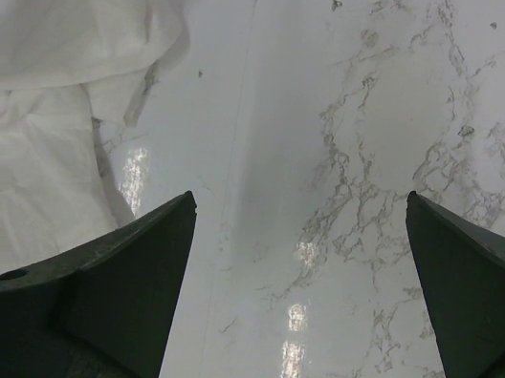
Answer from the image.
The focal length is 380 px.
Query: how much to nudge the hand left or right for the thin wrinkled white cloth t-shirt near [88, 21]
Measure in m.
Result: left by 0.130m
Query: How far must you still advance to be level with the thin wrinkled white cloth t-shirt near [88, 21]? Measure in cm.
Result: 12.9cm
